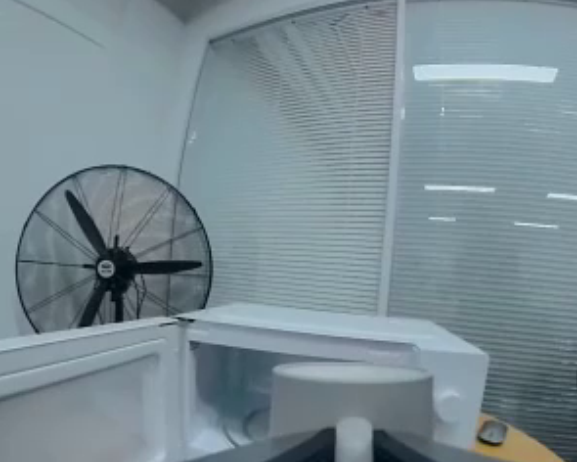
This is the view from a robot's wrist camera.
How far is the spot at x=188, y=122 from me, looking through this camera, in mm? 1592 millimeters
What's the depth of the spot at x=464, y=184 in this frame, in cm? 90.1 centimeters
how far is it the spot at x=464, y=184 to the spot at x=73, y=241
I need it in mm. 1420 millimeters
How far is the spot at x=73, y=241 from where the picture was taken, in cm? 104.1 centimeters
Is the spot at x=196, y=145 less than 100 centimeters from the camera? no
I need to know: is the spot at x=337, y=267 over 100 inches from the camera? no
